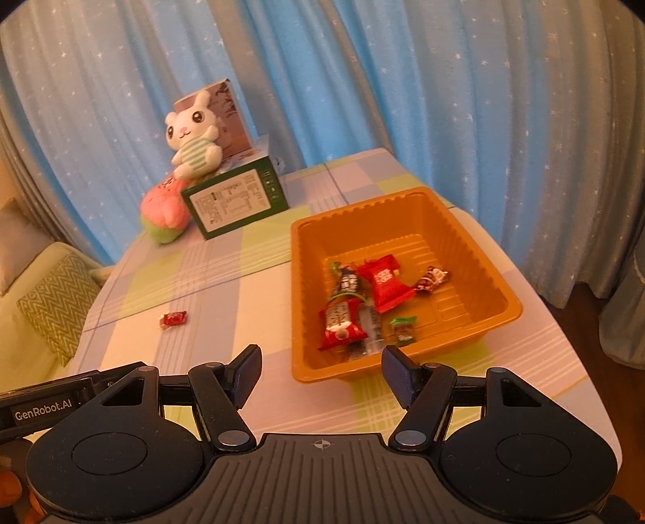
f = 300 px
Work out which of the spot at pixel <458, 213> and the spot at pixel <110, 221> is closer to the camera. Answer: spot at pixel <458, 213>
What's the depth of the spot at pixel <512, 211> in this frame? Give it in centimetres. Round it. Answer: 91
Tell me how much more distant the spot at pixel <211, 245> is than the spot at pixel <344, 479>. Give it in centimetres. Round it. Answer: 57
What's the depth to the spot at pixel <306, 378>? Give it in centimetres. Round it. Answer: 25
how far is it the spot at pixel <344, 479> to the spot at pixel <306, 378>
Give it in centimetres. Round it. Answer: 21
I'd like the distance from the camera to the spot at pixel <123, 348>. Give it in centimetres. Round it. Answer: 45
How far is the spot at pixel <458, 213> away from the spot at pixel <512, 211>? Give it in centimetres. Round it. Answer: 66
